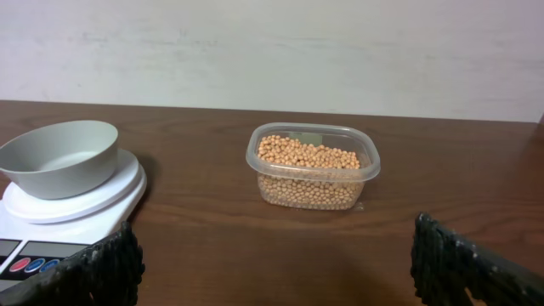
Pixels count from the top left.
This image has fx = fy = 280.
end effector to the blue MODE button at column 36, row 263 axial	11.7 centimeters
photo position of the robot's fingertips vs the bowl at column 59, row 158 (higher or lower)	lower
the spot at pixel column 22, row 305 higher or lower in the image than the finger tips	lower
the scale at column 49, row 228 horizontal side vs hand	left
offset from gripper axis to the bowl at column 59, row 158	27.8 centimeters left / 8.7 centimeters down
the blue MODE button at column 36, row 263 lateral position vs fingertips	22.0 centimeters left
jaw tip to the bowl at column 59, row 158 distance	38.3 centimeters
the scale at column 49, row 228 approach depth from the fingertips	15.5 centimeters
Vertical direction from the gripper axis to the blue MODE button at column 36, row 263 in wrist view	down
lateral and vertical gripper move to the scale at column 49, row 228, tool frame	23.3 centimeters left / 12.3 centimeters down
